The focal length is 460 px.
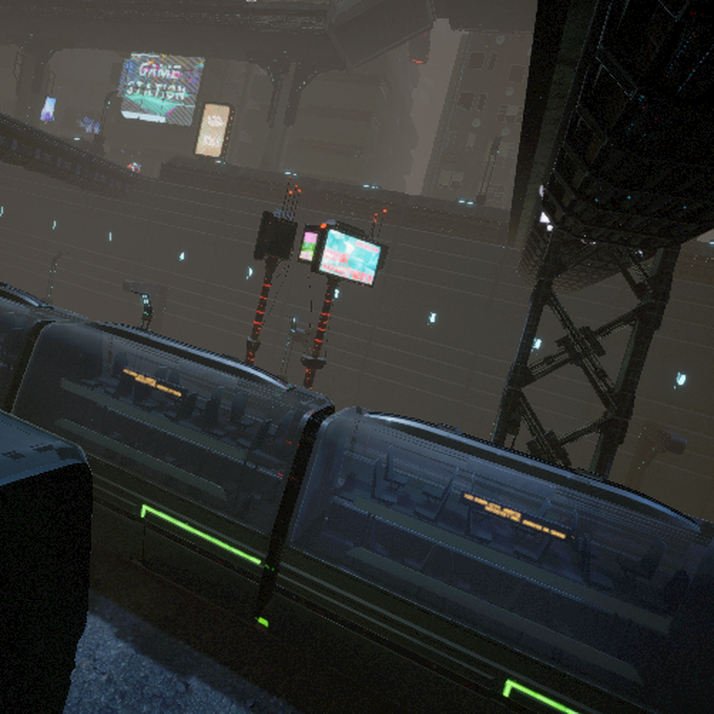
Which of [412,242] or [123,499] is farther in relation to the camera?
[412,242]

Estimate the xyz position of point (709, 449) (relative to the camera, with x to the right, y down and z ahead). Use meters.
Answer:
(16.68, 4.33, 22.82)

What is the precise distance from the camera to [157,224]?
31049mm

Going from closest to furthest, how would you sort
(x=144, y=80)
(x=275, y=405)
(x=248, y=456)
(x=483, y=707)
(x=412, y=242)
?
(x=483, y=707)
(x=248, y=456)
(x=275, y=405)
(x=412, y=242)
(x=144, y=80)

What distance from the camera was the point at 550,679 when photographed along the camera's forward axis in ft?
27.5

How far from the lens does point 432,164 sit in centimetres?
3679

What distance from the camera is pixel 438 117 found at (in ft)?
258

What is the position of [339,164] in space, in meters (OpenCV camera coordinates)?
(-1.52, -16.49, 38.13)

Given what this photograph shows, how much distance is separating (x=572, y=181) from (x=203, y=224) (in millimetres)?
26544

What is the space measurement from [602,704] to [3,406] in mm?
14756

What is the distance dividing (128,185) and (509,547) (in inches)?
1287

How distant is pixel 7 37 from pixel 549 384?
178ft

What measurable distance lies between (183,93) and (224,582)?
45.8 metres

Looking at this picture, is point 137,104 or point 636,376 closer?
point 636,376

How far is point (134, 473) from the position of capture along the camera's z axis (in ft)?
35.2

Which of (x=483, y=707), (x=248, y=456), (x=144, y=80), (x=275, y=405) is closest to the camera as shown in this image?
(x=483, y=707)

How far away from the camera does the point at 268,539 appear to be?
31.9 ft

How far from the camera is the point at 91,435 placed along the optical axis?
11.3 meters

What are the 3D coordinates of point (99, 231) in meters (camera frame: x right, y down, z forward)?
(-19.39, -9.45, 32.85)

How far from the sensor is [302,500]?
31.5 feet

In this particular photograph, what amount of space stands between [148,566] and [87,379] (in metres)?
5.03

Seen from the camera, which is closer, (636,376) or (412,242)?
(636,376)

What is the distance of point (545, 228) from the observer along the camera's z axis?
13613 millimetres
